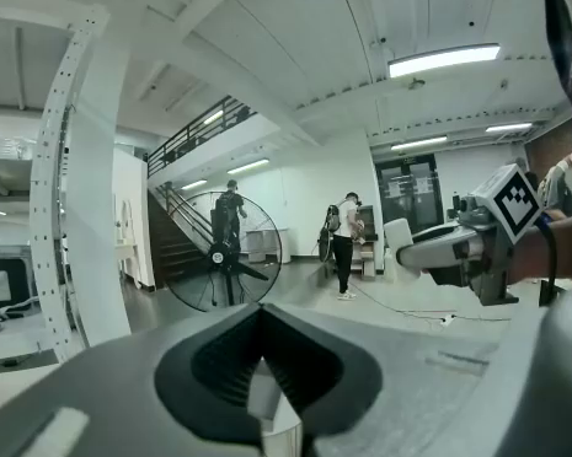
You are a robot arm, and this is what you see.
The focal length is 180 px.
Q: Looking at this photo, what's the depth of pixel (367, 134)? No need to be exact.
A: Roughly 3.67 m from the viewpoint.
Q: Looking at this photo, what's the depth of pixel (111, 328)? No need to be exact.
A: Roughly 0.59 m from the viewpoint.
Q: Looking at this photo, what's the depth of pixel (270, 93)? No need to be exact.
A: Roughly 1.94 m from the viewpoint.
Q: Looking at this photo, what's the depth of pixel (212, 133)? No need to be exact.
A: Roughly 3.83 m from the viewpoint.
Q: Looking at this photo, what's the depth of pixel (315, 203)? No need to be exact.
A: Roughly 3.78 m from the viewpoint.
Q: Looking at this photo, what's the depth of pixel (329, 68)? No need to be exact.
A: Roughly 1.69 m from the viewpoint.
